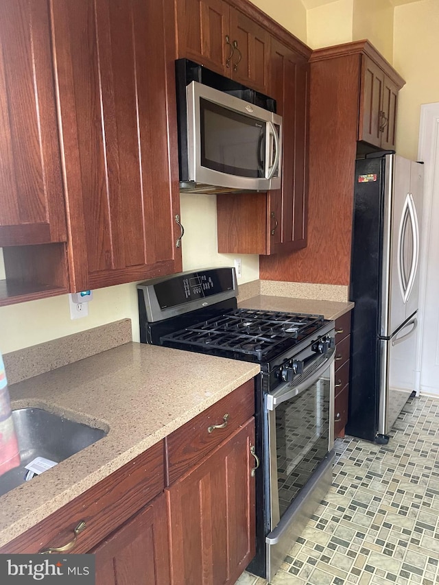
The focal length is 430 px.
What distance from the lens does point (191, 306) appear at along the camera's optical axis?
2125 millimetres

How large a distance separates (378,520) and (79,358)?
1.60 metres

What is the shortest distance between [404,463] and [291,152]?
193 cm

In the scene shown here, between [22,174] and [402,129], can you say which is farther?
[402,129]

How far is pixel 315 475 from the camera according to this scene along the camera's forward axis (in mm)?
2090

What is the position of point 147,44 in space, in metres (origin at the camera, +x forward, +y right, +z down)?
(1.47, -0.25, -0.84)

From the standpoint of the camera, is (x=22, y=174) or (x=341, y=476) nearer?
(x=22, y=174)

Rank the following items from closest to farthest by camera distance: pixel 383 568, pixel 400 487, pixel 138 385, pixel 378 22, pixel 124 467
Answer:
pixel 124 467, pixel 138 385, pixel 383 568, pixel 400 487, pixel 378 22

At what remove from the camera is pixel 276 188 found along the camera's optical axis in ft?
7.06

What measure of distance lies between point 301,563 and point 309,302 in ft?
4.77

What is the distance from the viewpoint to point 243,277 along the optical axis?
2859mm

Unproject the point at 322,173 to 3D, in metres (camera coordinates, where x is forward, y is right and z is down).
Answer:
(2.70, 0.64, -0.74)

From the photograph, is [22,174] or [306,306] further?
[306,306]

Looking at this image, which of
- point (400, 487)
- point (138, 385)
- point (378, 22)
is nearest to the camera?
point (138, 385)

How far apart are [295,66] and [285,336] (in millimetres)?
1592

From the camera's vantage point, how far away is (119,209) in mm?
1421

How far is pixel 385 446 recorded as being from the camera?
8.94 ft

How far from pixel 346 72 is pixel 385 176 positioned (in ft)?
2.17

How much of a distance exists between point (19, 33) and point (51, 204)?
1.38 ft

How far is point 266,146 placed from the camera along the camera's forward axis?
79.0 inches

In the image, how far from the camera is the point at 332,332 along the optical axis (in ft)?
7.38

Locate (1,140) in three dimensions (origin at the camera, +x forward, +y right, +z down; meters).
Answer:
(1.06, -0.54, -0.37)

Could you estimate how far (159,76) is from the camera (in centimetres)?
153
